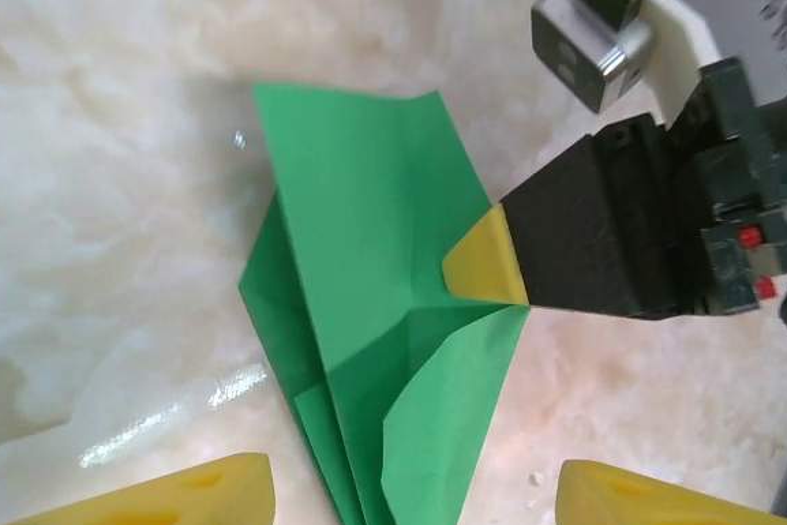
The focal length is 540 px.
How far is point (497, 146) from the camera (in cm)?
29.2
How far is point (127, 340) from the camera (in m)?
0.164
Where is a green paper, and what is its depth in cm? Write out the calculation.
Position in the image: (389, 364)
Opposite edges: (300, 85), (465, 497)
Apparent span = √((465 - 300)² + (497 - 85)²) = 444 px
Real span ≈ 17.2 cm
Distance from the camera = focal length · real span / apparent span = 540 · 17.2 / 444 = 20.9 cm
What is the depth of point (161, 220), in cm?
17.9
